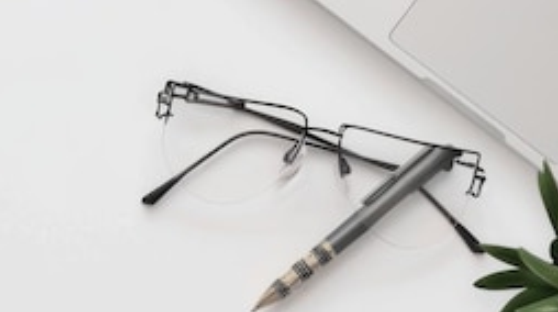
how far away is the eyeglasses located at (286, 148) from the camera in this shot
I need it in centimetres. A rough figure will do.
About 98 centimetres.
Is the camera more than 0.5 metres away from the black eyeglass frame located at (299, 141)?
Yes.
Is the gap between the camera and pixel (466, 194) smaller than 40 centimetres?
No.
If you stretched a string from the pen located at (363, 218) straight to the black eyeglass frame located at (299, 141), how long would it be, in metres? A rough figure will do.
About 0.04 metres.
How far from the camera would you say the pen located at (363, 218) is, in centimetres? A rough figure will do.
About 97 centimetres.
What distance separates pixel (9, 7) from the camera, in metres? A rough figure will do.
About 0.99 metres.
